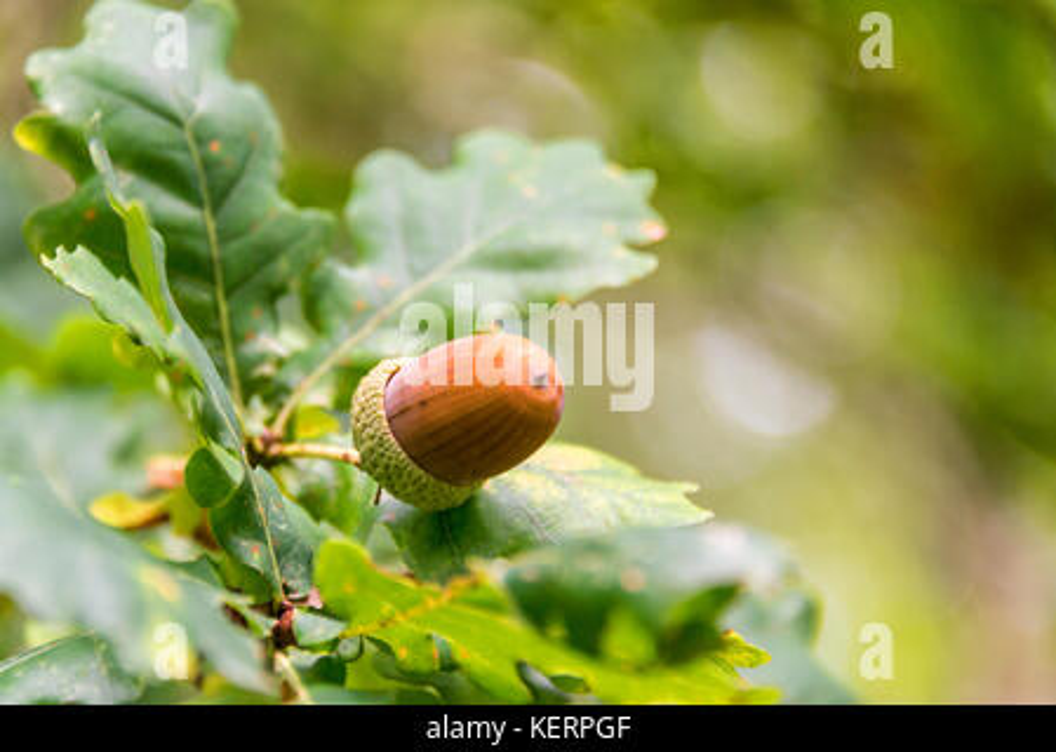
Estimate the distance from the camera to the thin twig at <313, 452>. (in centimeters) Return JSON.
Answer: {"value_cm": 21.5}
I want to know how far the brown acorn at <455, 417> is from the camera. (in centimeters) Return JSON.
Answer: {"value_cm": 19.4}
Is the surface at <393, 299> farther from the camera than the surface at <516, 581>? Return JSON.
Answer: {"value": true}
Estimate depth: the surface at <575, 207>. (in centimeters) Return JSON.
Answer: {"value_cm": 25.1}
